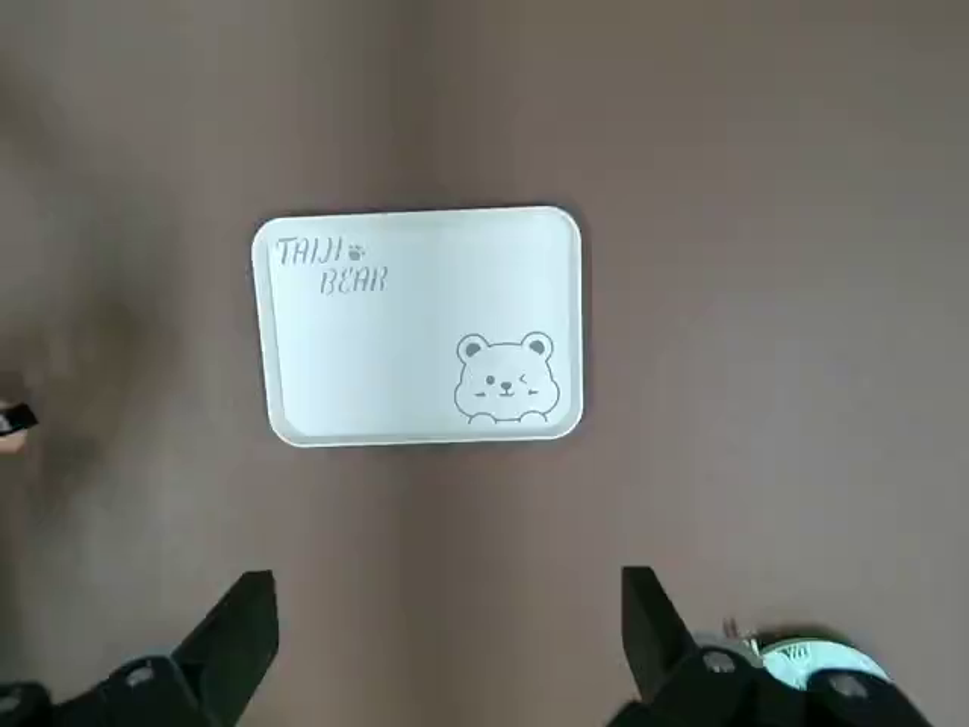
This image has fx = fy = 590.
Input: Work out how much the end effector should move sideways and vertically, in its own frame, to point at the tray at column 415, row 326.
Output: 2.4 inches to the left; 1.8 inches up
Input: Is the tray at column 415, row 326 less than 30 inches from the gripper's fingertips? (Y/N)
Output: Y
